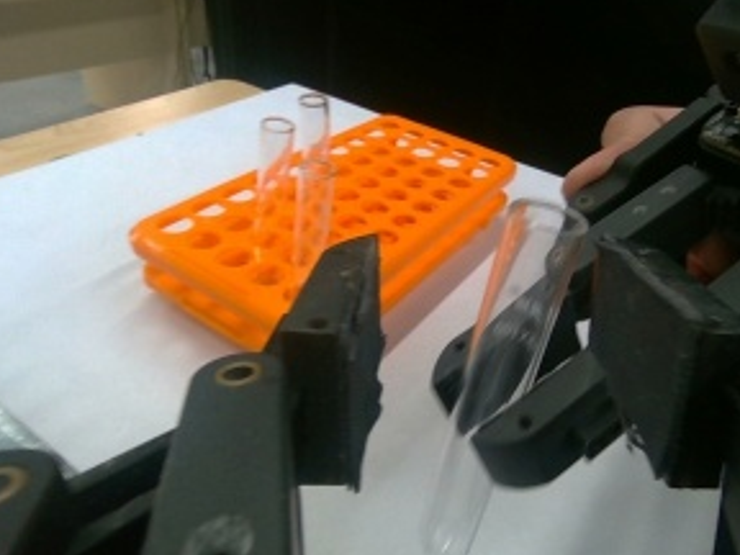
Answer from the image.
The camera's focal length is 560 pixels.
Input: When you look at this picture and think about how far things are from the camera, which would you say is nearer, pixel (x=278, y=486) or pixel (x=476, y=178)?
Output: That would be pixel (x=278, y=486).
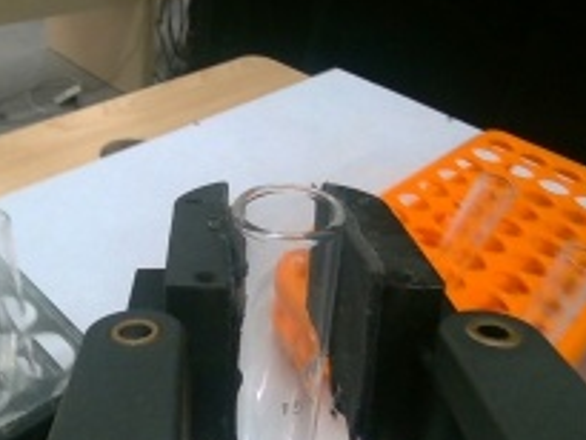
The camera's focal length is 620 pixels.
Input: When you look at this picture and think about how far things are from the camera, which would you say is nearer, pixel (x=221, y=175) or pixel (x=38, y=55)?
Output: That would be pixel (x=221, y=175).
